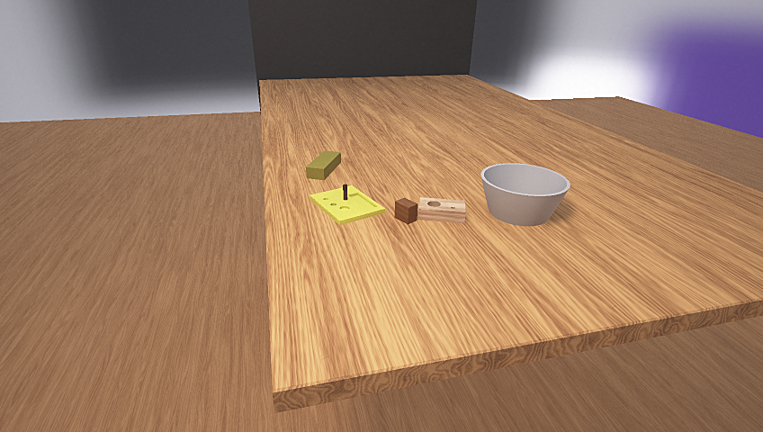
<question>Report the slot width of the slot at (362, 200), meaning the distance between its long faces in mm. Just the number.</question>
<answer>19</answer>
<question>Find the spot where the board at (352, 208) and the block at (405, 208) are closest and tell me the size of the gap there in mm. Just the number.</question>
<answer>22</answer>
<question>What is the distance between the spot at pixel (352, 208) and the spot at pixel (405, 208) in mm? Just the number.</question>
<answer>89</answer>
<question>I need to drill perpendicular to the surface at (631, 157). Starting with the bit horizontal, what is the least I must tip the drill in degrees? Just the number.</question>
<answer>90</answer>
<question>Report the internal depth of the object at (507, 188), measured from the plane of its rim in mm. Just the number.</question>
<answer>55</answer>
